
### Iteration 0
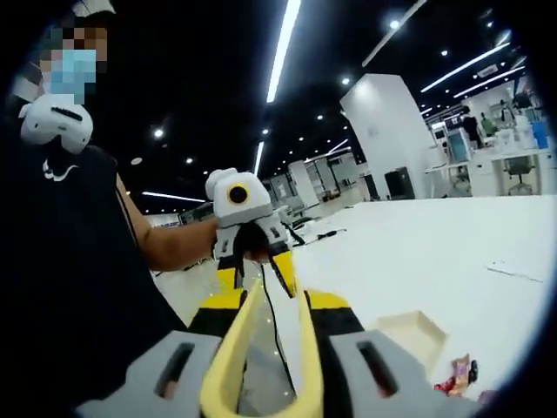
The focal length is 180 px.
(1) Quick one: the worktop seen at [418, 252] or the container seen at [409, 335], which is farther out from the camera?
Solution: The worktop, I'd say.
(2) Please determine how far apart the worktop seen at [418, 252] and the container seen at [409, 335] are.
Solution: Roughly 0.39 metres in a straight line.
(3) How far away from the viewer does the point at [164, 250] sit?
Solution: 0.33 metres or so.

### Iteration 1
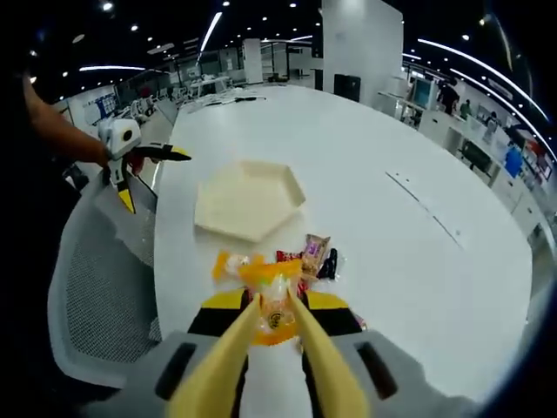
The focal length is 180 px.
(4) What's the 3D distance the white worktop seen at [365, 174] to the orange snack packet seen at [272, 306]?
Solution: Around 0.42 metres.
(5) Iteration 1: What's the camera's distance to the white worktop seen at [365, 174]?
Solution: Depth: 0.42 metres.
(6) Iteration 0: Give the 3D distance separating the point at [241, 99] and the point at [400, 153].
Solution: Roughly 2.70 metres in a straight line.

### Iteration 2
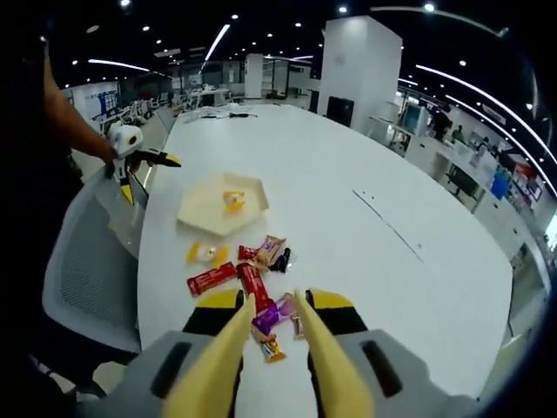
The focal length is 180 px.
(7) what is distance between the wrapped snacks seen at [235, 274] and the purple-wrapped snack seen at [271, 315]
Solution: Looks like 0.09 metres.
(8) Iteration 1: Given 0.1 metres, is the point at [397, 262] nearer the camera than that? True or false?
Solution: false

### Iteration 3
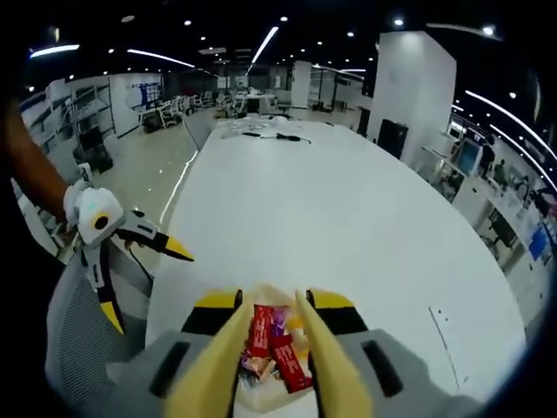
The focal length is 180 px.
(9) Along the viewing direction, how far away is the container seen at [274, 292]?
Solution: I'd estimate 0.29 metres.
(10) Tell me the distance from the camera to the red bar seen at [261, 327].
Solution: That's 0.23 metres.
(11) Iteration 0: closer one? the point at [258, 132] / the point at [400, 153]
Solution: Pretty sure it's the point at [400, 153].
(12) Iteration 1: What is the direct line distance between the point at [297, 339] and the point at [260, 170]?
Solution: The distance is about 0.34 metres.
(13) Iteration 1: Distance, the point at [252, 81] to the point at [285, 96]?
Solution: I'd say 5.29 metres.
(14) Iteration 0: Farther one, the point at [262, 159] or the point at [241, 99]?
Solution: I'd go with the point at [262, 159].
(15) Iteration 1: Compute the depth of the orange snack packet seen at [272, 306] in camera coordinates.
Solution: About 0.11 metres from the camera.
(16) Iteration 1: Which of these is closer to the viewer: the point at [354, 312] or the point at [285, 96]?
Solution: The point at [354, 312] is nearer the lens.
